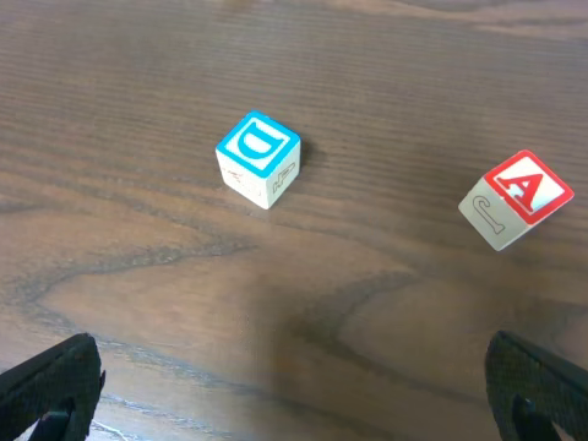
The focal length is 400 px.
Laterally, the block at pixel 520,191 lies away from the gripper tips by 10 cm to the right.
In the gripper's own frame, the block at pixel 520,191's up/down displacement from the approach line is 1 cm up.
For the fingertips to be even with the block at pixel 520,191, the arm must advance 9 cm.
